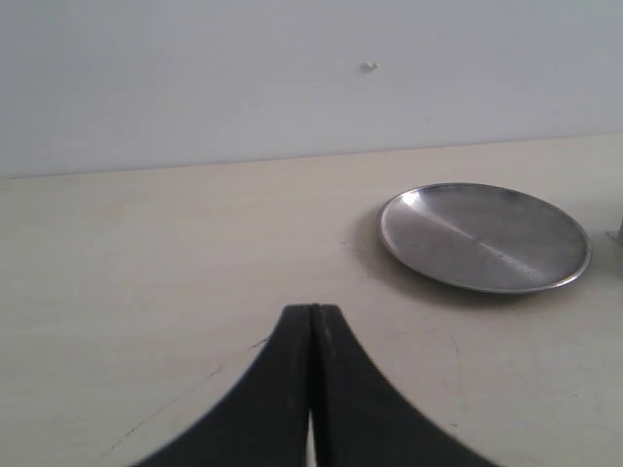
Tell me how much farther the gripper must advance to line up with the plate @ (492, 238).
Approx. 0.358 m
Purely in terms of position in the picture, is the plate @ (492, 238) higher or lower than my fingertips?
Higher
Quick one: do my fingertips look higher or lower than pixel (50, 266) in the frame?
Lower
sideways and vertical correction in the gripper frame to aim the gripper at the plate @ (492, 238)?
Right: 0.187 m, then down: 0.130 m
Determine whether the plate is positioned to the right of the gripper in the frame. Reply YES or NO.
YES
